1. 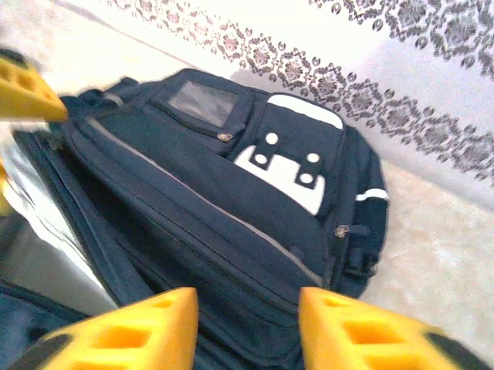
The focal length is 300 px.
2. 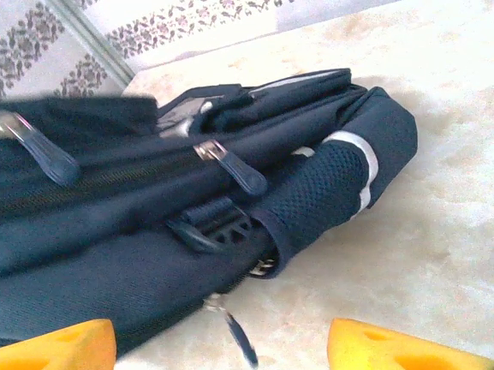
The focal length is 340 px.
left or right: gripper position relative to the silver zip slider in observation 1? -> left
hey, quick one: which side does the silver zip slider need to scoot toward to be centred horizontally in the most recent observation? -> right
